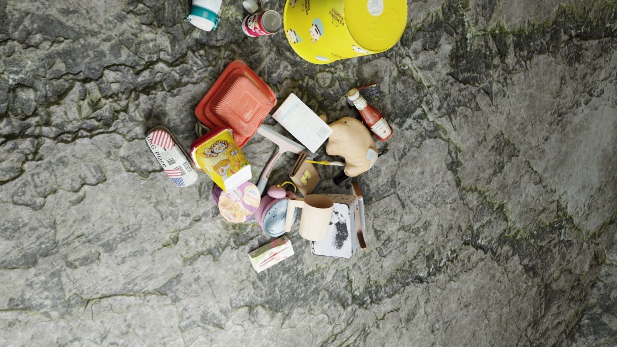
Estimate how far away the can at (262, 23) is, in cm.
106.9
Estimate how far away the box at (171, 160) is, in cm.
106.1
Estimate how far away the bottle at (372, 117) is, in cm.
130.9
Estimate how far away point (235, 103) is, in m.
1.077
